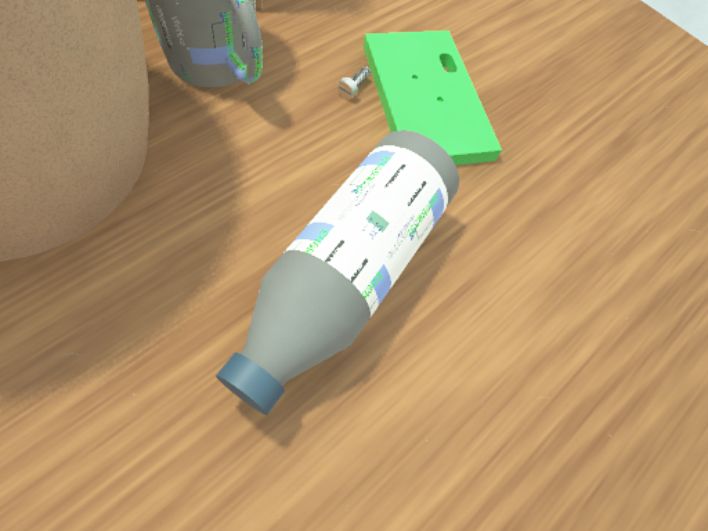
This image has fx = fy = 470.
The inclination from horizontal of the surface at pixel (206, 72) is 84 degrees.
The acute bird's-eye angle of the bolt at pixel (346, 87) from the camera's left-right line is 55 degrees.
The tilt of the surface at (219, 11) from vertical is 1 degree.
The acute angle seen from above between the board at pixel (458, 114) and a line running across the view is 77 degrees.
